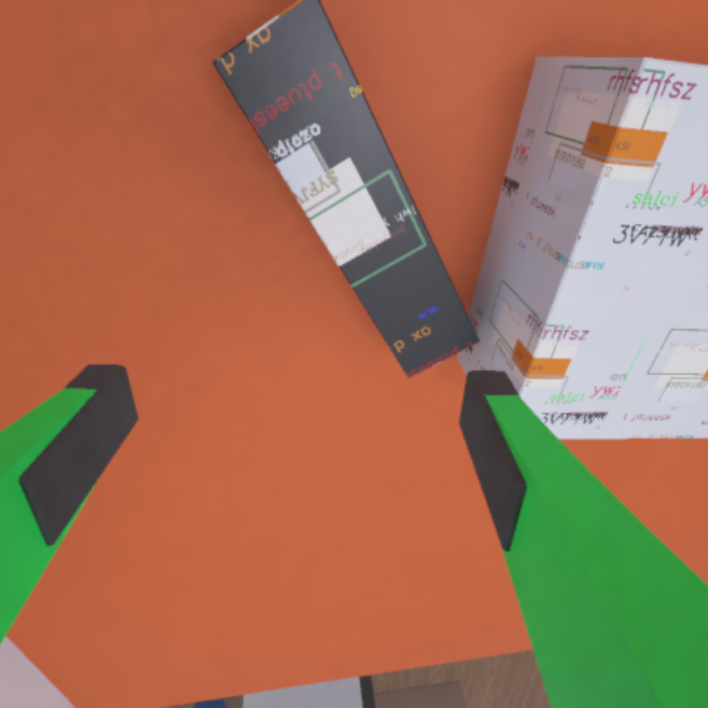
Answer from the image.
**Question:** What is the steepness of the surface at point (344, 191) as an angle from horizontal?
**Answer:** approx. 0 degrees

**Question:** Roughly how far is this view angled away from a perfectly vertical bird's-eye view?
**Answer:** approx. 34 degrees

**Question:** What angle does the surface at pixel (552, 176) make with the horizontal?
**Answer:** approx. 90 degrees

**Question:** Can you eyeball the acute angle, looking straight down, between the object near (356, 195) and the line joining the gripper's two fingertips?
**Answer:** approx. 60 degrees

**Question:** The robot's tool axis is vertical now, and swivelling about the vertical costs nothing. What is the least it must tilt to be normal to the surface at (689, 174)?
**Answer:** approx. 0 degrees

